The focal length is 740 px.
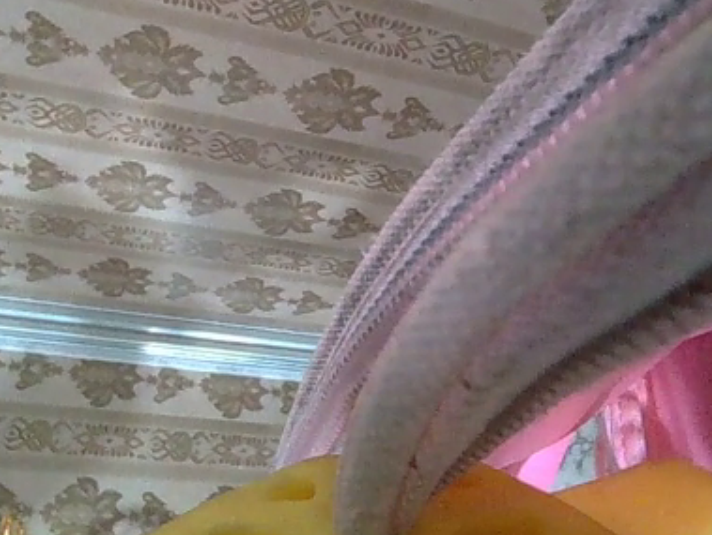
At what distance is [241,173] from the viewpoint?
61.2 cm

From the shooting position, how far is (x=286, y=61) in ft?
1.688

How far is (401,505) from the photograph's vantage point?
69 millimetres

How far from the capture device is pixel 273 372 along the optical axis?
83.4 cm

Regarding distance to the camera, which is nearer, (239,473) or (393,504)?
(393,504)

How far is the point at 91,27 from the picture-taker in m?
0.482

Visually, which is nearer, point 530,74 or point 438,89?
point 530,74

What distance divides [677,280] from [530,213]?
0.48 inches

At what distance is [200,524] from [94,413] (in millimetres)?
726

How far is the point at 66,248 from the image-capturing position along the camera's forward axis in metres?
0.686

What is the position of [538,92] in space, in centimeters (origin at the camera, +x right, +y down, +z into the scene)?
(1.5, -1.5, 6.1)

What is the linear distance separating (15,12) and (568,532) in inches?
19.89

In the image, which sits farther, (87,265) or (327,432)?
(87,265)

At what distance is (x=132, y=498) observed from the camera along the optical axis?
28.26 inches

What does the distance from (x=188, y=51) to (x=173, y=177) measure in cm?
13.7

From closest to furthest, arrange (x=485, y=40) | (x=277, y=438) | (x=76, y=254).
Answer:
1. (x=485, y=40)
2. (x=76, y=254)
3. (x=277, y=438)

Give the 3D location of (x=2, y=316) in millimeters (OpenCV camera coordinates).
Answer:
(-359, 49, 745)

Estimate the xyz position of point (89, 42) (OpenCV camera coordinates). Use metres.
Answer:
(-0.184, -0.155, 0.492)

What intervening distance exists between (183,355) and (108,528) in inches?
7.32

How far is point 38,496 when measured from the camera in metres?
0.690

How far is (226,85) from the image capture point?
0.531 meters

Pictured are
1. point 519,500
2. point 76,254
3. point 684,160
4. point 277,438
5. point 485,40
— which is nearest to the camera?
point 684,160

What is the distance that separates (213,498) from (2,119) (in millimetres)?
413
